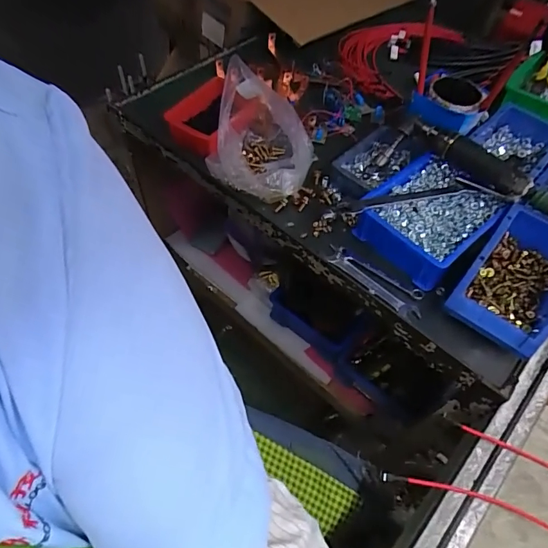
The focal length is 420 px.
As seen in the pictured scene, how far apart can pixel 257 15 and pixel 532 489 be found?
86.0cm

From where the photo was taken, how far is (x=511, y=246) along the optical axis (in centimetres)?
58.6

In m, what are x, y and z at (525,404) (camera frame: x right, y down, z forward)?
(0.298, 0.155, 0.503)

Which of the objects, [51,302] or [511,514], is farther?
[511,514]

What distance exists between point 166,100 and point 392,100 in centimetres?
40.3

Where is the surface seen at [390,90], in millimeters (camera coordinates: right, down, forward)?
(212, -336, 776)

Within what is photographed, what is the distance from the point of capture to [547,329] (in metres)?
0.488

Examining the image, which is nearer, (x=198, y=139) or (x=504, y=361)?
(x=504, y=361)

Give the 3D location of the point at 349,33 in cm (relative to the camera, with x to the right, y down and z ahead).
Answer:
(14.7, -47.0, 82.8)

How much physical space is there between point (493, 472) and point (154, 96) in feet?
2.425

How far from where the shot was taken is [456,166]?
2.036ft

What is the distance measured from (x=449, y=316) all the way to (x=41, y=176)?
502 millimetres

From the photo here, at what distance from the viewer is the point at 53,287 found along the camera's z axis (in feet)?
0.485

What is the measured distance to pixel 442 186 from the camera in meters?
0.632

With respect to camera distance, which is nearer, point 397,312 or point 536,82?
point 397,312

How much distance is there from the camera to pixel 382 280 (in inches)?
22.61

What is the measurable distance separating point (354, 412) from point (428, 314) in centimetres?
41.3

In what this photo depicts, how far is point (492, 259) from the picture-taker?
0.574 m

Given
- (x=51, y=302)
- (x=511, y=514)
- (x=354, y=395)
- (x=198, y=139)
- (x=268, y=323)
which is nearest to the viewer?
(x=51, y=302)

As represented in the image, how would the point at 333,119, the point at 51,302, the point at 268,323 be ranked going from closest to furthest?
the point at 51,302 → the point at 333,119 → the point at 268,323

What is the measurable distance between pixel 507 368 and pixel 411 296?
0.141m

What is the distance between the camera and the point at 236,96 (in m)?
0.658

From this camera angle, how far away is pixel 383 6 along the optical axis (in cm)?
85.5
